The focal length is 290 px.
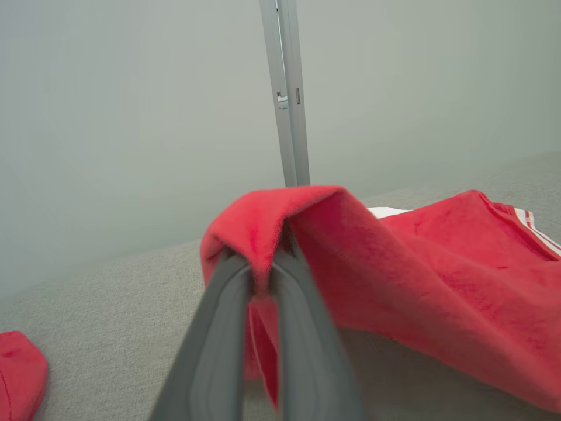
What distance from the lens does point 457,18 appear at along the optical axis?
0.64 meters

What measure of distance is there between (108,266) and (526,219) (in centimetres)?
51.7

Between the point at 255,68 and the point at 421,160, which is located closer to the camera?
the point at 255,68

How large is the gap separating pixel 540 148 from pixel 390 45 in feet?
2.04

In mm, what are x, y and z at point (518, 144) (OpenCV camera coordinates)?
(691, -192, 859)

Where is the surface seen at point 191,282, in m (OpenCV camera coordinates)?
(-0.100, 0.081, 0.316)

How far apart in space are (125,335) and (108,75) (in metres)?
0.48

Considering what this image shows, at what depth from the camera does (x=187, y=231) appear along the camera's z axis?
69.6 centimetres

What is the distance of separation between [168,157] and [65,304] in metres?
0.37

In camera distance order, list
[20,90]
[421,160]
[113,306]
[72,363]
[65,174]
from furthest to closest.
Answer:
[421,160] > [65,174] > [20,90] > [113,306] > [72,363]

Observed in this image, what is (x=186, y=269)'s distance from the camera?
339 millimetres

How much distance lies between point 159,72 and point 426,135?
2.170 feet

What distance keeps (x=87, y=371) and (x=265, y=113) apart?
1.771 feet

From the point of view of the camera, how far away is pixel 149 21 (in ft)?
1.56

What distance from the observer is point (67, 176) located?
0.56 m

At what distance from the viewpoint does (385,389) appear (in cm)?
20.4

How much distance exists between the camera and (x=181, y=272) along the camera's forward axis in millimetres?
336

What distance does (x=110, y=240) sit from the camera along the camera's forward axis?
2.129 feet

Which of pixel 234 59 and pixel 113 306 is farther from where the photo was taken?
pixel 234 59

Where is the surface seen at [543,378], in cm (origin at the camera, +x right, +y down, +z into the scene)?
(15.7, 10.0, 17.7)

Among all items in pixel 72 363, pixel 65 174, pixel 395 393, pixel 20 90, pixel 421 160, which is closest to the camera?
pixel 395 393

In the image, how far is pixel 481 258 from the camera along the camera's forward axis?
0.28m
